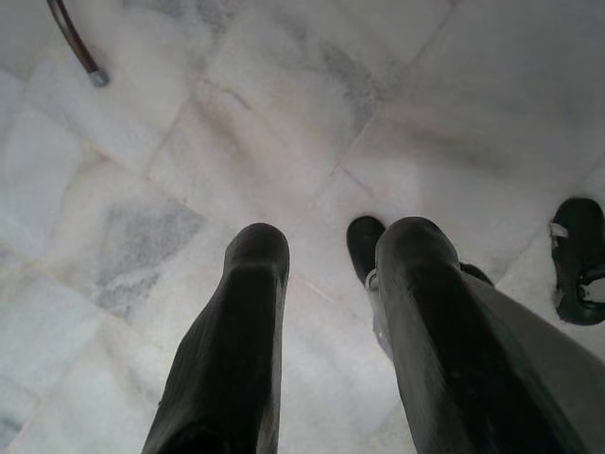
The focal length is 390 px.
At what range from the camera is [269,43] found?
0.566 metres

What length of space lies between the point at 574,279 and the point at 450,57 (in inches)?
14.00

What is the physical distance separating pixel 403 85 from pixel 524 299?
358 mm

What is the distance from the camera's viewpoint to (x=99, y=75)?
580mm

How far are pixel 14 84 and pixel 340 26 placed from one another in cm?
52.7

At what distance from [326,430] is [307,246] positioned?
0.986 ft

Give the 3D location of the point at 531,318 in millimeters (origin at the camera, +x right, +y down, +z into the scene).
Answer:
(93, 38, 157)

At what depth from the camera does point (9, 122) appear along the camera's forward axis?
2.051ft

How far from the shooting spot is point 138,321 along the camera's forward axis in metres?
0.634

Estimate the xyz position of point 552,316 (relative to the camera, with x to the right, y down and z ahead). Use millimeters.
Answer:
(359, 132, 557)

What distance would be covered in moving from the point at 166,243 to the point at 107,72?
282mm

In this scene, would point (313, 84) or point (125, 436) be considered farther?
point (125, 436)

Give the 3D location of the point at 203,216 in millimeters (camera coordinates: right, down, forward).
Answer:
(-160, -16, 604)

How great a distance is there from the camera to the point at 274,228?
0.324 feet

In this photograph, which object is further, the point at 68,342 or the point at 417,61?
the point at 68,342

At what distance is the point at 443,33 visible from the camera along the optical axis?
537mm

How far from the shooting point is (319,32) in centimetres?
55.7

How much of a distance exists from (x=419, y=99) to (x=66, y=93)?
0.547m

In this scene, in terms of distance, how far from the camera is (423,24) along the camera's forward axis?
1.770 feet

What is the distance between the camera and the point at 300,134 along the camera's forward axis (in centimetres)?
57.5

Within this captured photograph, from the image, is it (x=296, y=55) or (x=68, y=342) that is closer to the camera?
(x=296, y=55)
